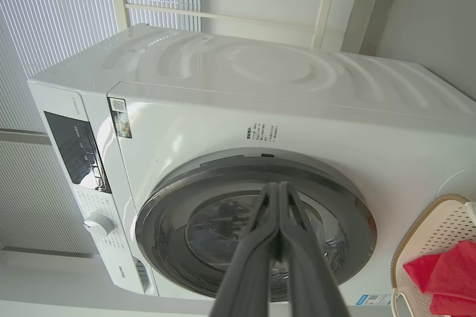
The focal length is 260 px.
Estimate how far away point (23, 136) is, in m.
1.34
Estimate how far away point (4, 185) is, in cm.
151.9
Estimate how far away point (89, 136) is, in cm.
41.5
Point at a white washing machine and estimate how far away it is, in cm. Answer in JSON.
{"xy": [191, 117], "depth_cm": 38.4}
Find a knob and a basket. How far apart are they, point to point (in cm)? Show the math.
Knob: pixel (98, 224), depth ≈ 51.9 cm
Basket: pixel (457, 219), depth ≈ 47.7 cm
Difference in the image plane ≈ 69.2 cm
Depth difference = 51.9 - 47.7 = 4.2 cm
Straight-line distance = sqrt(difference in the image plane^2 + depth difference^2) = sqrt(69.2^2 + 4.2^2) = 69.3 cm
